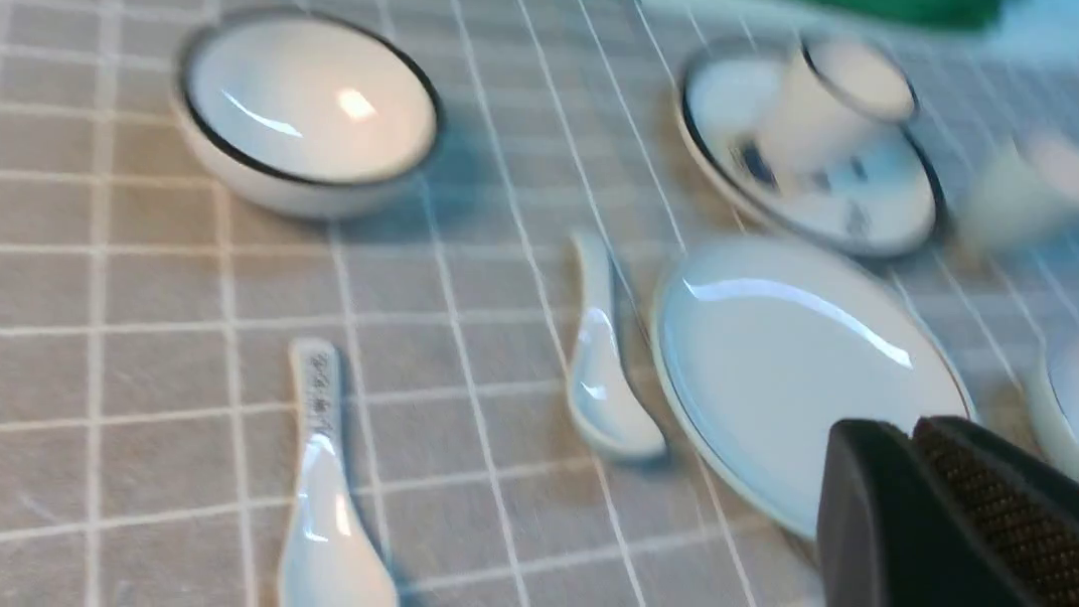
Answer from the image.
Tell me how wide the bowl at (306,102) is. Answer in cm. The bowl at (306,102): about 10.9 centimeters.
